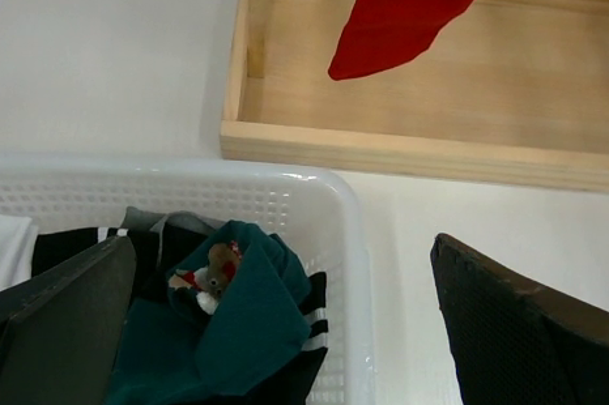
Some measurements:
Question: remaining end effector advance to the white perforated plastic basket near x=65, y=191? Answer in cm.
Answer: ~16.5cm

Question: Sideways adjustment for the white perforated plastic basket? Answer in cm.
Answer: Left: 16.4cm

